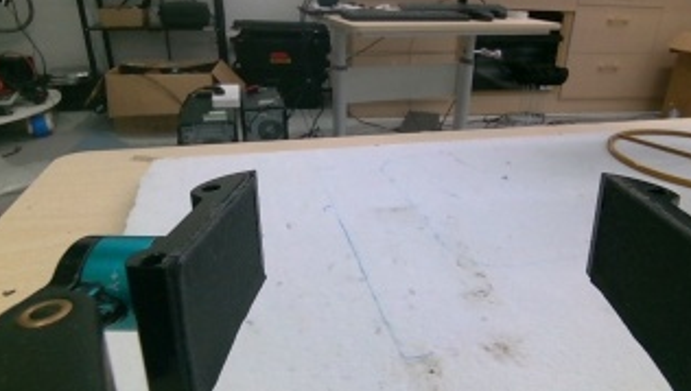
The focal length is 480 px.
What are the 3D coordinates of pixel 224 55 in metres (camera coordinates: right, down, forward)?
(-0.710, -0.827, 2.829)

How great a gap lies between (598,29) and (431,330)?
3.033 meters

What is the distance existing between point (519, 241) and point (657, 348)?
213 millimetres

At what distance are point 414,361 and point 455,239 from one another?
10.5 cm

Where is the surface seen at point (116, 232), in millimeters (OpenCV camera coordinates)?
(-148, 24, 321)

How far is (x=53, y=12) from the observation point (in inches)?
105.47

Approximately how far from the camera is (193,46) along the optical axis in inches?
114.66

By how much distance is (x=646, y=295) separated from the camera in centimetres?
8.2

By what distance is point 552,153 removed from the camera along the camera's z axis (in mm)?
423

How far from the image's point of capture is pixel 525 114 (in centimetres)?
281.1

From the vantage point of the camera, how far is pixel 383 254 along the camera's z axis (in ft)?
0.901

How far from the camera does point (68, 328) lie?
0.199ft

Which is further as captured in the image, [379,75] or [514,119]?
[514,119]

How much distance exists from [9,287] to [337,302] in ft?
0.585

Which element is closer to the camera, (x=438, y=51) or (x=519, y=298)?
(x=519, y=298)

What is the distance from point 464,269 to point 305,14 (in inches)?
62.31

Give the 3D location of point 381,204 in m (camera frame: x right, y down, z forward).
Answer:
(0.026, 0.006, 0.331)

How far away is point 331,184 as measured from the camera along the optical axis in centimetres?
36.1

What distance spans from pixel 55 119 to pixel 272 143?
2.594 meters

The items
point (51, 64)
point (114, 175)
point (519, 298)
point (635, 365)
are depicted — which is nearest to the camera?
point (635, 365)

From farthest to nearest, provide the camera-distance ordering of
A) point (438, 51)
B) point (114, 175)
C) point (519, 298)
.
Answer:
point (438, 51) → point (114, 175) → point (519, 298)

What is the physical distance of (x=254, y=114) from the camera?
1.652 meters

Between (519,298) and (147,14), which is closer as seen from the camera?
(519,298)
